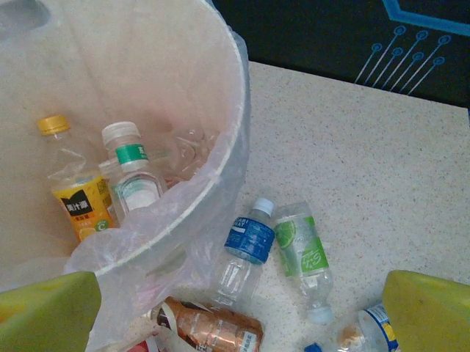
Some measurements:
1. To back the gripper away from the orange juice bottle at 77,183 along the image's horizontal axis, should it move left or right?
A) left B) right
B) right
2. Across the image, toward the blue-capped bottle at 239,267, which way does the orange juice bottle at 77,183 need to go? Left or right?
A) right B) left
A) right
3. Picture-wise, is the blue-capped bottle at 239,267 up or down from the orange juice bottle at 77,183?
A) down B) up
A) down
